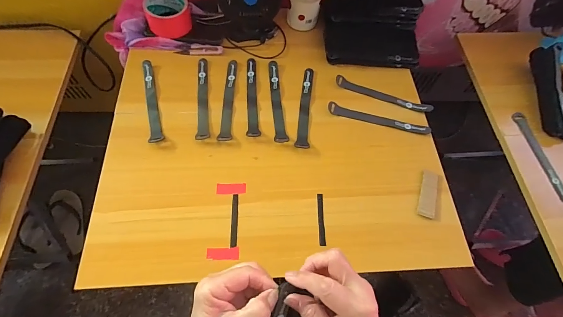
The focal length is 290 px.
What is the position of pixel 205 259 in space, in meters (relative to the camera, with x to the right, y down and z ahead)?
(-0.114, 0.151, 0.432)

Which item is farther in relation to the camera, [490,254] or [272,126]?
[490,254]

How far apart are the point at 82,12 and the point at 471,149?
1450mm

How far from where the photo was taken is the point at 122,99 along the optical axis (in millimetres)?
550

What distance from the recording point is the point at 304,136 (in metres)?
0.529

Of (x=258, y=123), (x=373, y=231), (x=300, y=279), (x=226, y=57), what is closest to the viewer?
(x=300, y=279)

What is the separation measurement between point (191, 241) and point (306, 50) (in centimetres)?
45.7

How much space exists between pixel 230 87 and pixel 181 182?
21.4 cm

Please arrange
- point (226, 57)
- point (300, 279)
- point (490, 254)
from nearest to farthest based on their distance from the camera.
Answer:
1. point (300, 279)
2. point (226, 57)
3. point (490, 254)

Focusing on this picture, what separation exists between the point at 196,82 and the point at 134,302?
29.28 inches

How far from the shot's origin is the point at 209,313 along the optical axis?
262mm

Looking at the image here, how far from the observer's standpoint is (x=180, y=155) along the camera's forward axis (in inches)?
19.95

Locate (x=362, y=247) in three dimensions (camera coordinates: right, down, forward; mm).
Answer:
(137, 150, 486)

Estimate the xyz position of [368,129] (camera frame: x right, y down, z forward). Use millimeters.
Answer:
(164, -54, 539)

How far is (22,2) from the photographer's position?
74.4cm

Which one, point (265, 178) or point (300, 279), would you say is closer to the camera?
point (300, 279)

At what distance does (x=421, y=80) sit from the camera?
1.078 m

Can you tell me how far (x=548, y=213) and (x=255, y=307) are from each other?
0.648 meters

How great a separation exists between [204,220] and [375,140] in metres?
0.331

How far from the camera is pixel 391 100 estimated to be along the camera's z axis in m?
0.580

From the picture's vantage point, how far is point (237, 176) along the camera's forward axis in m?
0.494

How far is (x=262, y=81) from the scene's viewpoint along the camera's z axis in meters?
0.585
